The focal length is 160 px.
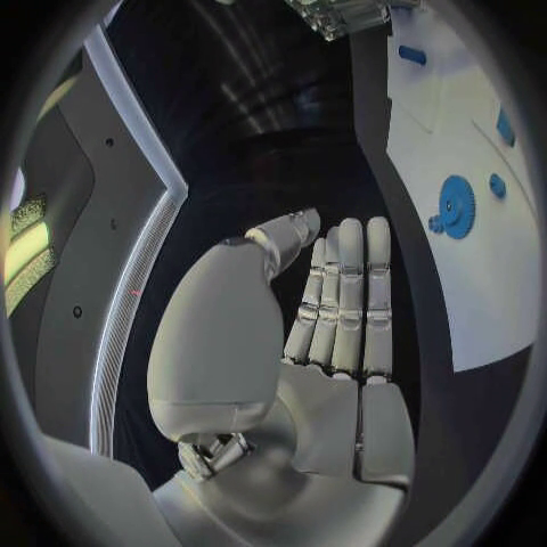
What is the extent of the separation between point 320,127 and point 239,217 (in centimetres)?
64.5

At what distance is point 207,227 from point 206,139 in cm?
65.0

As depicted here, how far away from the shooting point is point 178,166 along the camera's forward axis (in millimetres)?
1346

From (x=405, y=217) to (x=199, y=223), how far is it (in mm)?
1153

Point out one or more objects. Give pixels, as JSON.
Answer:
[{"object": "gear", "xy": [456, 205]}]

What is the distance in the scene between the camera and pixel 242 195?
92.0 centimetres

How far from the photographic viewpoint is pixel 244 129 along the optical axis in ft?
2.899

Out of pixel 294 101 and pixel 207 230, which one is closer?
pixel 294 101

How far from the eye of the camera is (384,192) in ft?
1.170

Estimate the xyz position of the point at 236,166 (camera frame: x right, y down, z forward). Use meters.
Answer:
(-0.319, -0.692, 1.105)

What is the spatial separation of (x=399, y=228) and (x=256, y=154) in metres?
1.054

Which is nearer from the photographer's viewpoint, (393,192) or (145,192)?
(393,192)

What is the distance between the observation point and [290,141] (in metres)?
0.869

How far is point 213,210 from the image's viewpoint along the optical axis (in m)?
1.010

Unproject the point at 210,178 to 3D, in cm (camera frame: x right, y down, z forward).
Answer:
(-61.2, -71.5, 125.5)

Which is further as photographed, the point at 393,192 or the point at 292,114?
the point at 292,114

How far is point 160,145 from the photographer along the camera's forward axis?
1156 millimetres

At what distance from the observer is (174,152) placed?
1.201m
